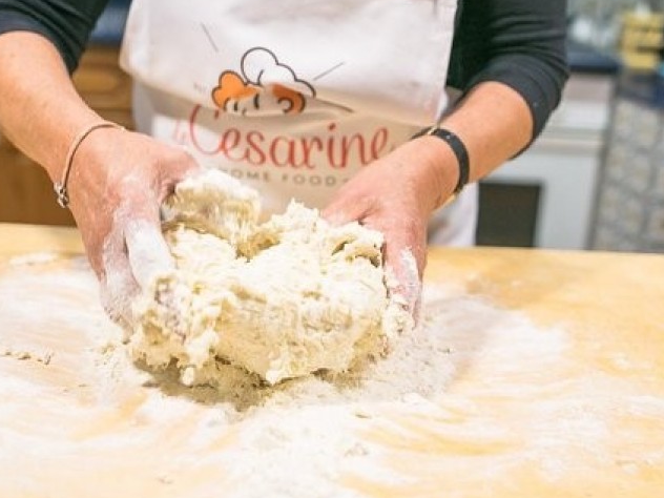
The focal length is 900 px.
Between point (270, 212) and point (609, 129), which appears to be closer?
point (270, 212)

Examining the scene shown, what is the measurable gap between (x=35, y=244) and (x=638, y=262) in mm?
782

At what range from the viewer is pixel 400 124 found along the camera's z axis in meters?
1.15

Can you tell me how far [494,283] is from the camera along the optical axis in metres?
1.10

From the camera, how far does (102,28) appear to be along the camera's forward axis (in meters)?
2.10

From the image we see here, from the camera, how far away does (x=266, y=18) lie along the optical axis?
3.56 feet

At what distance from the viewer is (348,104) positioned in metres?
1.11

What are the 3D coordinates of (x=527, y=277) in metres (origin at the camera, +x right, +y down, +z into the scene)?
(0.24, 0.04, 1.12)

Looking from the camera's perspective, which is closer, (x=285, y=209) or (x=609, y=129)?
(x=285, y=209)

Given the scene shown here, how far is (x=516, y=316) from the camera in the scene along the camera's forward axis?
1.00 meters

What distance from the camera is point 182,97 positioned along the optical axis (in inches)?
44.7

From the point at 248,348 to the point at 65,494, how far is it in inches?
8.3

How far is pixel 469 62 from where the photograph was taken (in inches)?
48.1

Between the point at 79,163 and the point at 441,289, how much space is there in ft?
1.44

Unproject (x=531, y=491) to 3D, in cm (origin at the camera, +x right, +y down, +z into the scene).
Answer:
(14, 18, 65)

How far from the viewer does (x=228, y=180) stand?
0.85m

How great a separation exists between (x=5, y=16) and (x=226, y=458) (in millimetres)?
671

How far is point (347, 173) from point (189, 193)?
1.11 ft

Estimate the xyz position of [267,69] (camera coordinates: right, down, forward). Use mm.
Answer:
(-78, -216, 1086)

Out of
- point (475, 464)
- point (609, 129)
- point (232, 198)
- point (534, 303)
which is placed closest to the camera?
point (475, 464)

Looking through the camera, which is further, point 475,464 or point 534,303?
point 534,303

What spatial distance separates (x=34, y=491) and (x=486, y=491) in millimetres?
319

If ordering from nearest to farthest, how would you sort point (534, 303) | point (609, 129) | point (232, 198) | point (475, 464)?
point (475, 464)
point (232, 198)
point (534, 303)
point (609, 129)
